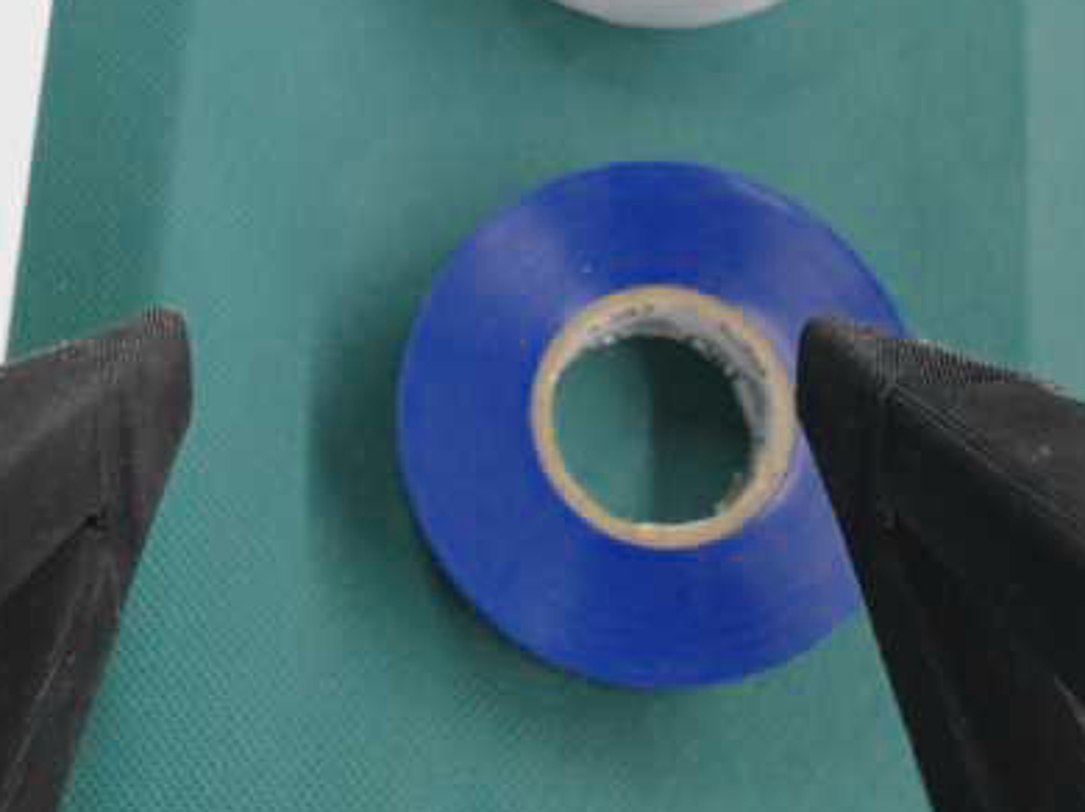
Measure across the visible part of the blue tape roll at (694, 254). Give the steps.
Real size ≈ 7.4 cm
Opposite edges: (601, 679), (679, 165)
Apparent size = √((679 - 601)² + (679 - 165)²) = 520 px
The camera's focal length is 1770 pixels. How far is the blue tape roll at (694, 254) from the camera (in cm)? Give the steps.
Depth = focal length × real size / apparent size = 1770 × 7.4 / 520 = 25.2 cm
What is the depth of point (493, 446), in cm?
24.4
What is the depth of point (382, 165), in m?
0.274
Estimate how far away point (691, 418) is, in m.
0.266
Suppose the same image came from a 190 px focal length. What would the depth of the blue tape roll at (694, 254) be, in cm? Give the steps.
Depth = focal length × real size / apparent size = 190 × 7.4 / 520 = 2.7 cm
